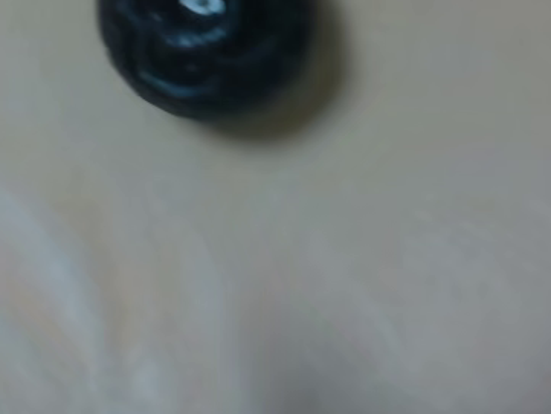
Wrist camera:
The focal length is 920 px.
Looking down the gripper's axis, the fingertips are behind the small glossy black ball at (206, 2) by 11.4 centimeters.
